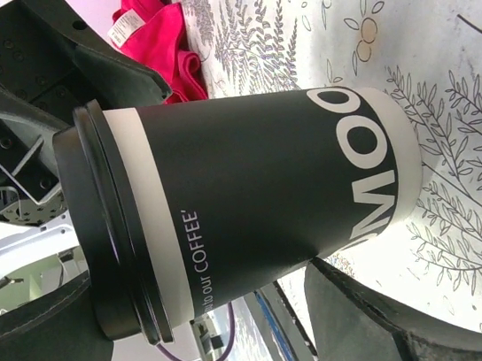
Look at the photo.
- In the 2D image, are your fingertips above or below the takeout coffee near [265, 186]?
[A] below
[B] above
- [A] below
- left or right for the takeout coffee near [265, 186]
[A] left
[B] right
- [B] right
